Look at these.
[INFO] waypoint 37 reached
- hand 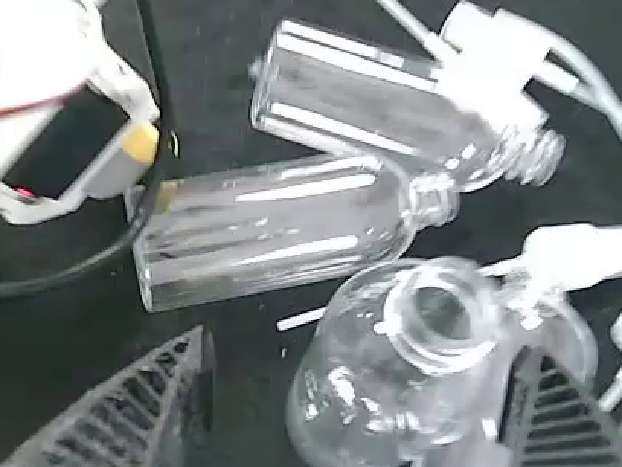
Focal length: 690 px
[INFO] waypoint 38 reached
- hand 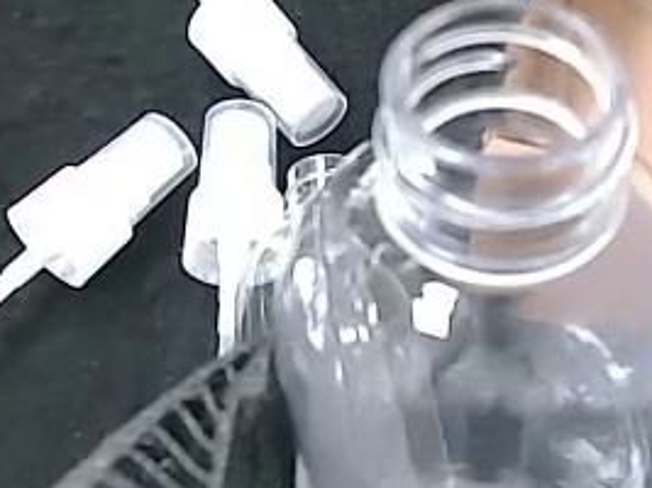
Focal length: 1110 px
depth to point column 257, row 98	11.4 inches
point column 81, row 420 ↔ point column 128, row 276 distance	1.4 inches
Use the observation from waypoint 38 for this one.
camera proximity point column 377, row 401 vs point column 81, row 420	point column 377, row 401
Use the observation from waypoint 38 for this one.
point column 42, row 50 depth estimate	12.0 inches
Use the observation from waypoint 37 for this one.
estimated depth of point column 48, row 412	8.5 inches
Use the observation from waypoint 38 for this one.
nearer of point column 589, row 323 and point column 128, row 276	point column 589, row 323
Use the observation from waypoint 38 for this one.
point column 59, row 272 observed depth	10.4 inches
